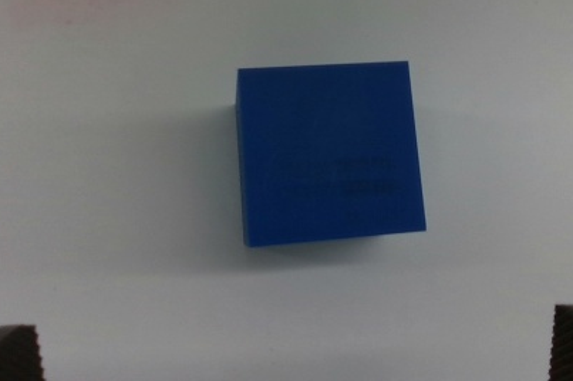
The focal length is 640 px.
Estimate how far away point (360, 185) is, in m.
0.187
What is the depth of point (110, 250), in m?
0.221
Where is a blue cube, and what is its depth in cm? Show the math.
Pixel: (329, 151)
Edges: (241, 158), (415, 141)
Apparent size = √((415 − 241)² + (158 − 141)²) = 175 px
Physical size ≈ 5.1 cm
Depth = focal length × physical size ÷ apparent size = 640 × 5.1 ÷ 175 = 18.7 cm
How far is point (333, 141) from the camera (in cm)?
18.7
